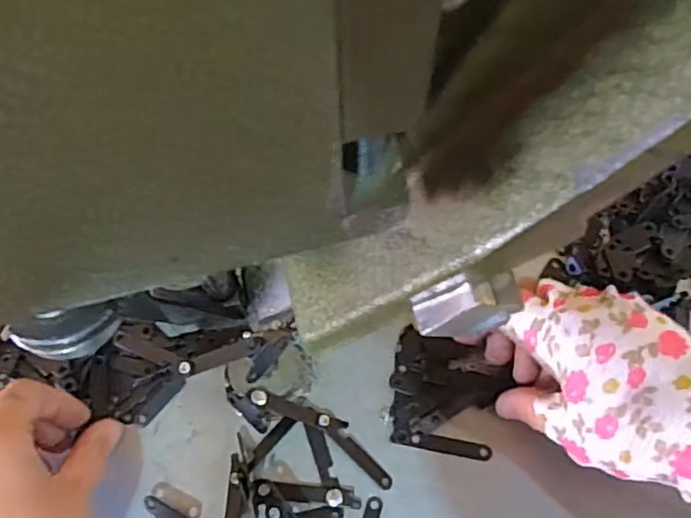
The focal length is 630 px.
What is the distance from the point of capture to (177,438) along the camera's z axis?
0.35 metres

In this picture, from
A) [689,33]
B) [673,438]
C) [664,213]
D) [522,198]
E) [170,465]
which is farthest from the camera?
[664,213]

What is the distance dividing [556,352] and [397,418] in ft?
0.33

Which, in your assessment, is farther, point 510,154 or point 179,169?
point 510,154

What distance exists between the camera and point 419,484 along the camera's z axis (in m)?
0.33

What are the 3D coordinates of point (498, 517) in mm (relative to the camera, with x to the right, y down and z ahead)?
(80, 134, 329)

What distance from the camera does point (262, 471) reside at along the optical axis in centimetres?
33.7

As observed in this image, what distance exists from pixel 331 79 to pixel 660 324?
0.24 m

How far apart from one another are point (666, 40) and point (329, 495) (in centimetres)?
28.1

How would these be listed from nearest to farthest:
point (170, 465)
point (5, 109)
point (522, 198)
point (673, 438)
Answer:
point (5, 109) → point (522, 198) → point (673, 438) → point (170, 465)

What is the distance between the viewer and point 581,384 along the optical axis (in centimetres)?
27.1

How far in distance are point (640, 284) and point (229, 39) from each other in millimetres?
353

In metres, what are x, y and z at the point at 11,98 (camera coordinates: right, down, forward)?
(-0.038, -0.018, 0.072)

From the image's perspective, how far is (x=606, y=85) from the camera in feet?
0.39

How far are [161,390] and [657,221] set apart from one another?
0.31m

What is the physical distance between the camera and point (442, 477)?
1.102ft

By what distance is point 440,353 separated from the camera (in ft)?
1.17

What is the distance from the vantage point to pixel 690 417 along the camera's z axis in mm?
252

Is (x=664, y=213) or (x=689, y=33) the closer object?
(x=689, y=33)

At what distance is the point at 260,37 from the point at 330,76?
0.01 meters

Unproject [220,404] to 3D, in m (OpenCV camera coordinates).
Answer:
(-0.070, 0.081, 0.351)

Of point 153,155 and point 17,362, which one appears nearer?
point 153,155

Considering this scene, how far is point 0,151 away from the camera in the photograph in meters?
0.08
